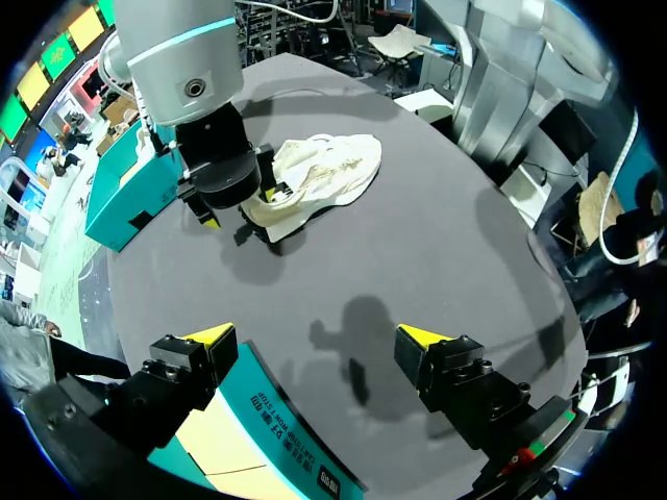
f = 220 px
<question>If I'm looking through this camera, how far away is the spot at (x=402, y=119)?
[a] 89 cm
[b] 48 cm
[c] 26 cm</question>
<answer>[b]</answer>
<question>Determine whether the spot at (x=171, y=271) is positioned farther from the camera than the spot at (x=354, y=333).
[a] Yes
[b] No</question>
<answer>[a]</answer>
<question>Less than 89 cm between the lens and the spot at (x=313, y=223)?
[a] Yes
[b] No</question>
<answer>[a]</answer>
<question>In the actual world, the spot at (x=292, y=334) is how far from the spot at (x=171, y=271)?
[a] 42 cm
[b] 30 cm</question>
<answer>[b]</answer>
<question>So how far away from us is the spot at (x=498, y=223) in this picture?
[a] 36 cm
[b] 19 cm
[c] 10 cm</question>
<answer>[a]</answer>
